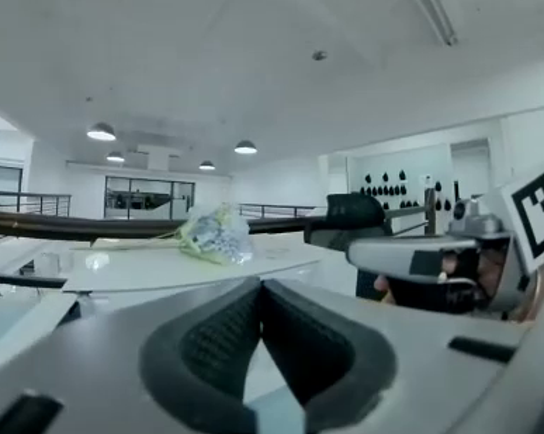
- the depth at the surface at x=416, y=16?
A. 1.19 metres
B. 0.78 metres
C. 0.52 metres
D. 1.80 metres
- D. 1.80 metres
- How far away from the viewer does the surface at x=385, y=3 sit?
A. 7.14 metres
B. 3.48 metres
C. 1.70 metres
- C. 1.70 metres
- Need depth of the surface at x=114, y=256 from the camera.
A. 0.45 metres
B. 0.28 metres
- B. 0.28 metres
